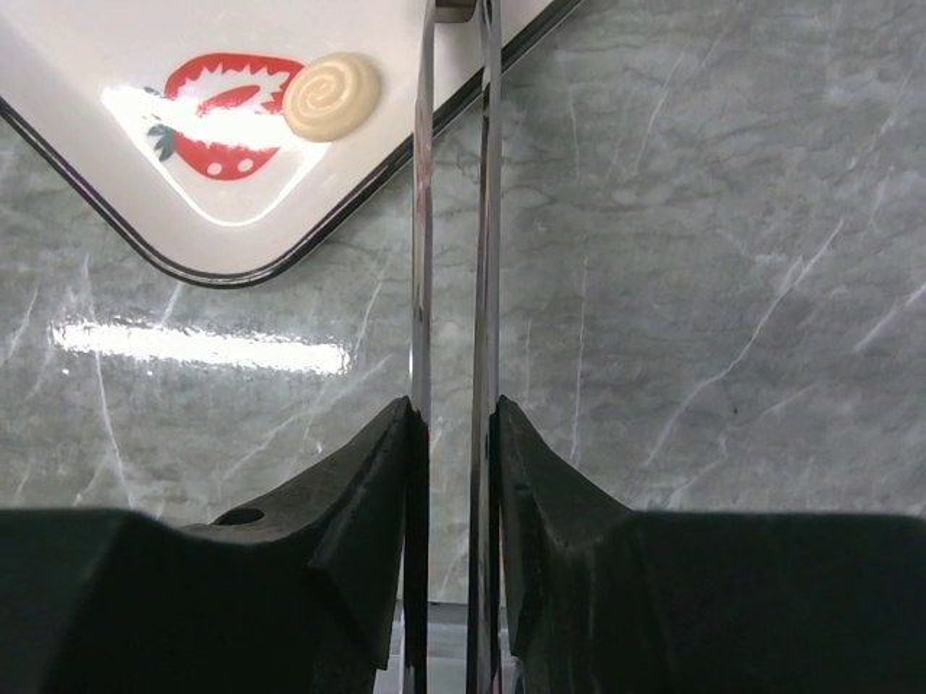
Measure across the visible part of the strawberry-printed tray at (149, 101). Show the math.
Real size ~ 13.8 cm
Edge pixels: (31, 143), (408, 143)
Size in the image = 408 - 31 = 377 px
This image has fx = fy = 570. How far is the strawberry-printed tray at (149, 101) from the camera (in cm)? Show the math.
Depth = focal length * real size / size in the image = 570 * 13.8 / 377 = 20.9 cm
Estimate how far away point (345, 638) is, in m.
0.075
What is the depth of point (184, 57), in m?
0.214
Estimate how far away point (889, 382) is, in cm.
25.2
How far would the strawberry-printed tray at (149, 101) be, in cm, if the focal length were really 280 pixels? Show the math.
Depth = focal length * real size / size in the image = 280 * 13.8 / 377 = 10.2 cm
